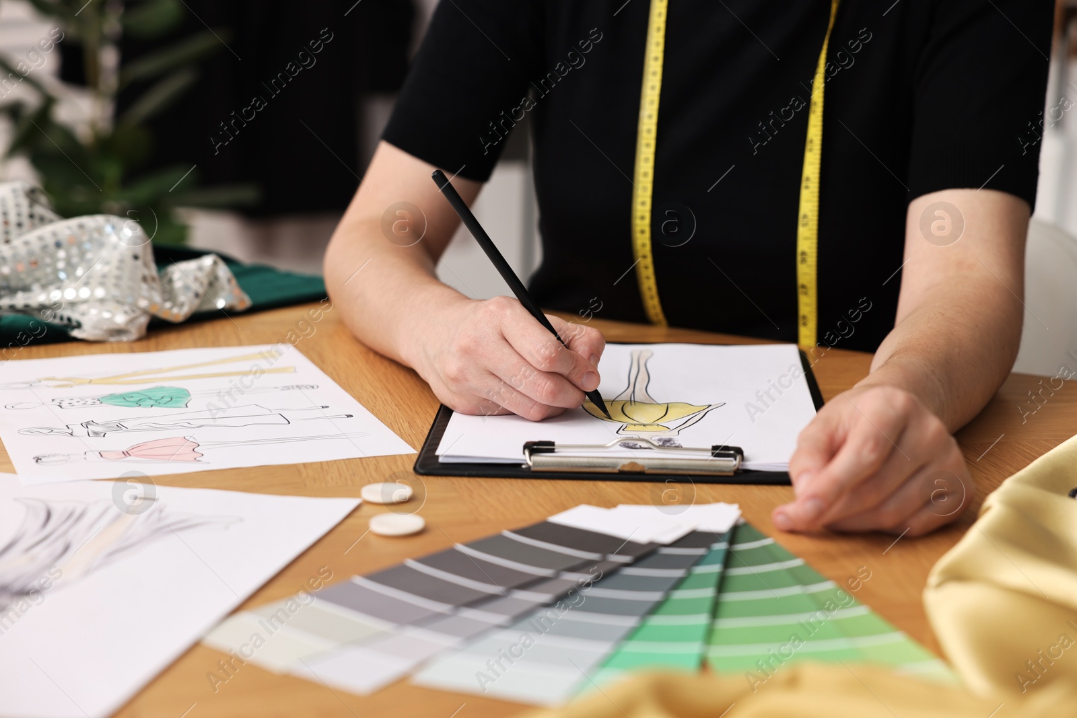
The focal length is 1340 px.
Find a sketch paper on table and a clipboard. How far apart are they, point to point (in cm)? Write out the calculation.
Sketch paper on table: at (667, 408), depth ≈ 85.5 cm
Clipboard: at (610, 468), depth ≈ 75.9 cm
Gap in the image plane ≈ 5.1 cm
Depth gap = 85.5 − 75.9 = 9.6 cm
Distance = √(gap in the image plane² + depth gap²) = √(5.1² + 9.6²) = 10.9 cm
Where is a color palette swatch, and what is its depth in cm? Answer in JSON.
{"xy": [576, 613], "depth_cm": 61.6}
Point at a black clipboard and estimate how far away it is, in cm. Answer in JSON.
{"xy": [526, 472], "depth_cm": 76.1}
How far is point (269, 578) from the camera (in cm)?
64.1
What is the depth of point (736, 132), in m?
1.141
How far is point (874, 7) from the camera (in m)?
1.075
